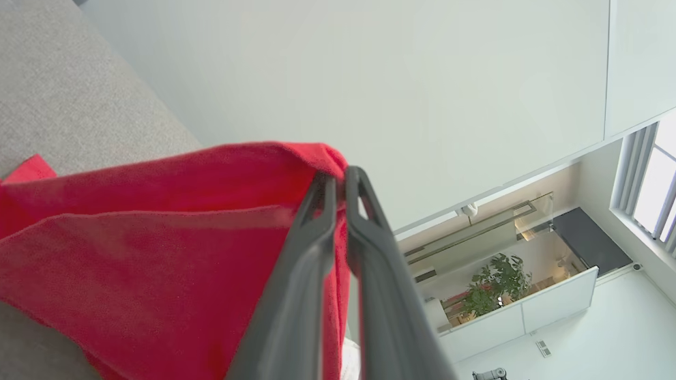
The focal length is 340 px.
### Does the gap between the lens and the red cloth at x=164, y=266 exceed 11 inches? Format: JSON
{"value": false}

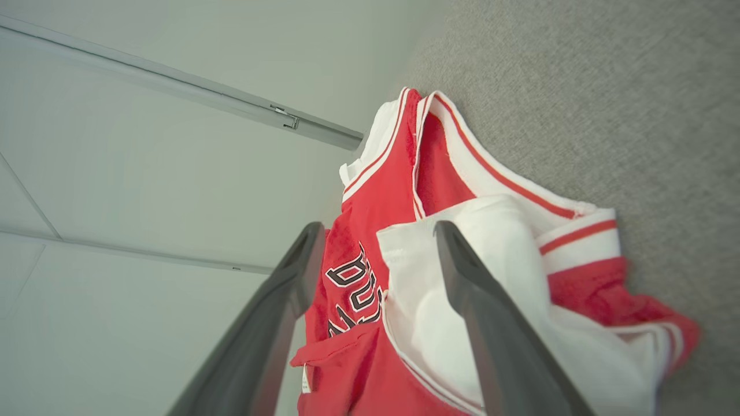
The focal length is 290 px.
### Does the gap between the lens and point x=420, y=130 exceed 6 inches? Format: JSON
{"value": true}

